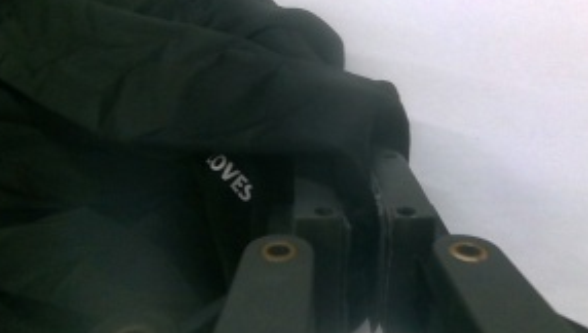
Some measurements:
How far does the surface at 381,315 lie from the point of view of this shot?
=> It's about 3.2 inches away.
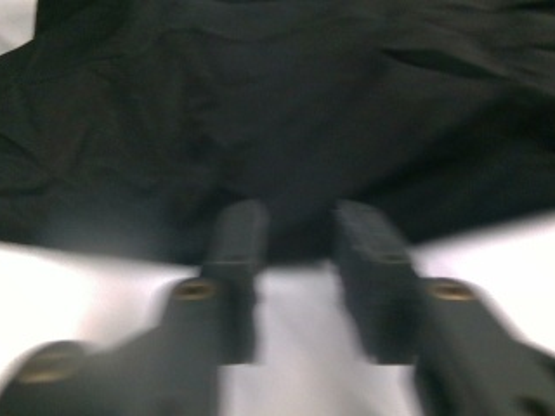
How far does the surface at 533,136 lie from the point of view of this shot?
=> It's about 6.1 inches away.
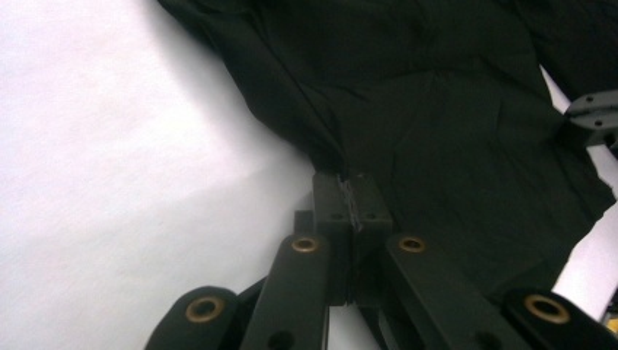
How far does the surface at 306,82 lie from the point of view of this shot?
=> It's about 4.4 inches away.
